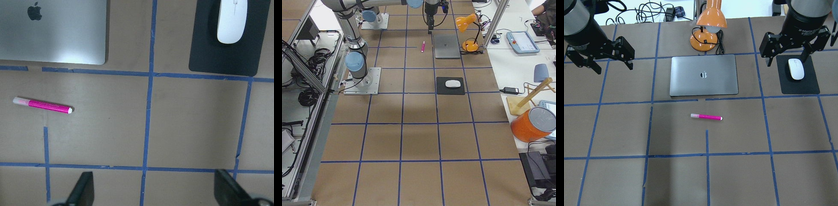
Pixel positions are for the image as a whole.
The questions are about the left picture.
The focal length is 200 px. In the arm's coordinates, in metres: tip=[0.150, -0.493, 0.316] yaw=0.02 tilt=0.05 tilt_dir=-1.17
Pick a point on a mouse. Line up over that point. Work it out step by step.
Mouse: at (232, 21)
Spot straight below the gripper: (141, 109)
Offset right in the picture ≈ 0.196 m
Offset up in the picture ≈ 0.191 m
Picture right, in the arm's axes = (cos(yaw), sin(yaw)) = (cos(0.02), sin(0.02)) = (1.000, 0.020)
Picture up, in the arm's axes = (-sin(yaw), cos(yaw)) = (-0.020, 1.000)
Move = offset right × picture right + offset up × picture up = 0.196 × (1.000, 0.020) + 0.191 × (-0.020, 1.000) = (0.192, 0.195) m
Goal = tip + move = (0.150, -0.493) + (0.192, 0.195) = (0.342, -0.298) m
Distance to move = √(0.192² + 0.195²) = 0.274 m
Lined up before the move (within 0.02 m)? 0.274 ≥ 0.02, so no
